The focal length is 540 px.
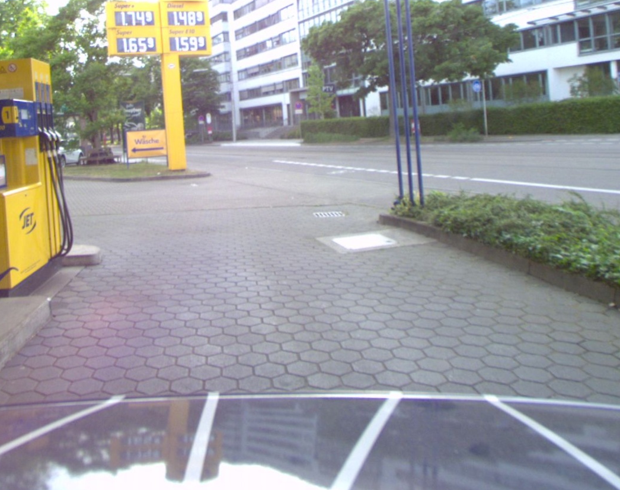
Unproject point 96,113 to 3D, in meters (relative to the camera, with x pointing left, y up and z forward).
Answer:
(9.94, 5.90, 23.21)

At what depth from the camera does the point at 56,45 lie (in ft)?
75.3

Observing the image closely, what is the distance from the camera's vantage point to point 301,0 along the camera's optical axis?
198ft

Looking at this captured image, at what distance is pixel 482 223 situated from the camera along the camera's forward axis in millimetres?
7150

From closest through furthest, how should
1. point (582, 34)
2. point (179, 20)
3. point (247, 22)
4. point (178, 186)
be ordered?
point (178, 186) → point (179, 20) → point (582, 34) → point (247, 22)

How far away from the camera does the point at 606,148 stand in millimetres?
22152

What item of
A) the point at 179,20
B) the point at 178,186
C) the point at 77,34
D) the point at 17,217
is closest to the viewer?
the point at 17,217

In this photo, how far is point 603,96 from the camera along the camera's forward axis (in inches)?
1151

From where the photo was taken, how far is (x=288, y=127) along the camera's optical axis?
60121 mm

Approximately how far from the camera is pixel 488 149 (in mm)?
25240

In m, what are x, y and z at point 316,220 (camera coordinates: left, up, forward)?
(-0.04, 0.48, 10.50)

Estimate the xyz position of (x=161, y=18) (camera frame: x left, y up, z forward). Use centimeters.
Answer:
(564, 846, 1871)

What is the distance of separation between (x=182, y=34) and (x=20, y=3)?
4109cm

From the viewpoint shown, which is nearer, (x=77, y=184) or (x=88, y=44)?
(x=77, y=184)

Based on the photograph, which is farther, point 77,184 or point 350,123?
point 350,123

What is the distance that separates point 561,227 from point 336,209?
534cm

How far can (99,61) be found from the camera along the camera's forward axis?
23.5 meters

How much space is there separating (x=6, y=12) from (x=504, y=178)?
53.3 meters

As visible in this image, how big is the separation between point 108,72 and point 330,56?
57.8 feet

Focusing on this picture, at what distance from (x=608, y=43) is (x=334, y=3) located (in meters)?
27.8

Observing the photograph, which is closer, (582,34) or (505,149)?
(505,149)

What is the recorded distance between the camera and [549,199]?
1222cm

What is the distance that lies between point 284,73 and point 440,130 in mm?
35430
